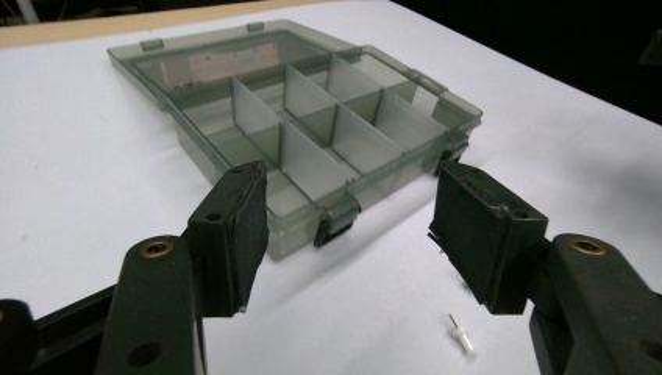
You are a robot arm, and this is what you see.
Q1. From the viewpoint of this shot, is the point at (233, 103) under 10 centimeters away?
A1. No.

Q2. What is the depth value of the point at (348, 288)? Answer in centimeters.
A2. 19

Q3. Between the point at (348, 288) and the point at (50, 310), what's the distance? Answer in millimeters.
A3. 143

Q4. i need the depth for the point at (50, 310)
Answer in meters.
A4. 0.16

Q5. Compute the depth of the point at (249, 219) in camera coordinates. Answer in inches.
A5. 3

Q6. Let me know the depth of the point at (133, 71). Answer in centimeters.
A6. 29

